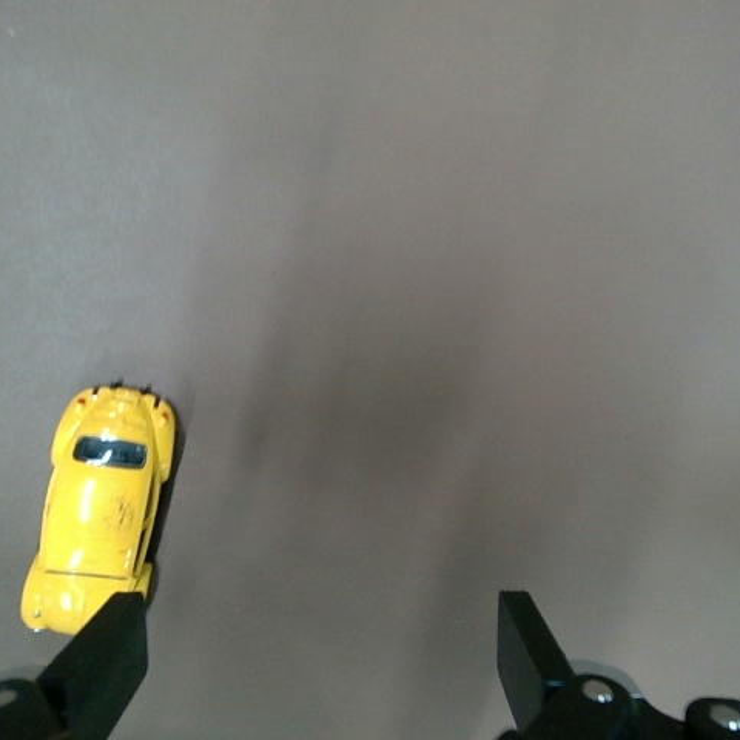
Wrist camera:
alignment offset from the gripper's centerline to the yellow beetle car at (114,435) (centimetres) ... left by 8.6 / up by 3.3
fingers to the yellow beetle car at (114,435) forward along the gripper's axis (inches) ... 2.9
